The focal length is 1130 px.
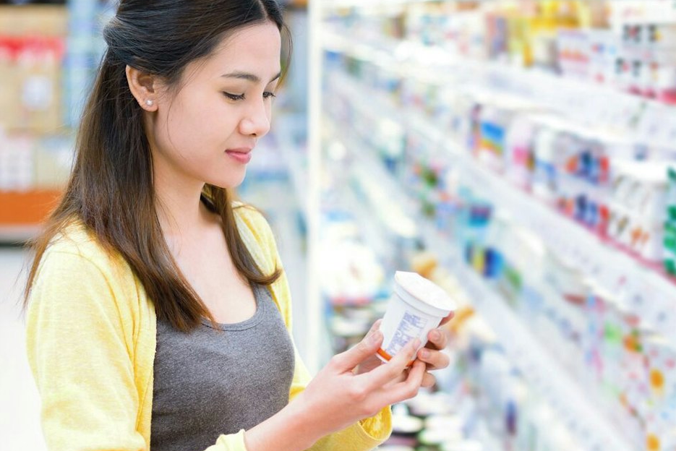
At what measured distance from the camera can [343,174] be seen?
255 inches

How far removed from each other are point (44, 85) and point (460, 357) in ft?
20.0

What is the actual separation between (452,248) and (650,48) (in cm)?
152

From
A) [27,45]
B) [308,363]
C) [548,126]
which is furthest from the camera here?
[27,45]

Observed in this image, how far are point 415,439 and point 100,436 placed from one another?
2254 millimetres

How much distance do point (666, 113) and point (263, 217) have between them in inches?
24.6

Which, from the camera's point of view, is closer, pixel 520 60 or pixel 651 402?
pixel 651 402

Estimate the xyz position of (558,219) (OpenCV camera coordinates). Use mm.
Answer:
(451, -13, 2311)

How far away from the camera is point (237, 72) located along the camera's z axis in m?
1.38

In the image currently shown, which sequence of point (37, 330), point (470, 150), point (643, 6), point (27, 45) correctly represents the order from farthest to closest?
point (27, 45), point (470, 150), point (643, 6), point (37, 330)

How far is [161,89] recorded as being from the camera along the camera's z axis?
4.61 feet

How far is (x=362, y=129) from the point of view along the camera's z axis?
585 cm

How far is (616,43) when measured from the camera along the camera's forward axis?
2.07 m

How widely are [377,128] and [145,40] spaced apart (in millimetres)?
4099

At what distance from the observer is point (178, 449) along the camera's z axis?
4.67 feet

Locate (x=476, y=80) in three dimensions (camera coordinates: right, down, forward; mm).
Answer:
(363, -381, 2975)

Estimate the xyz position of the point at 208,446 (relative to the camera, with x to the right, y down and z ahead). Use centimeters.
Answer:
(-16, 28, 144)

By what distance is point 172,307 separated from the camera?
1.39 meters

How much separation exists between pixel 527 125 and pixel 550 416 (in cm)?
71

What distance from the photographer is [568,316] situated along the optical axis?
246cm

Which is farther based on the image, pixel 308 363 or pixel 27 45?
pixel 27 45

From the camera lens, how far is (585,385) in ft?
7.22

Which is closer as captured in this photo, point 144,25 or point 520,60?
point 144,25
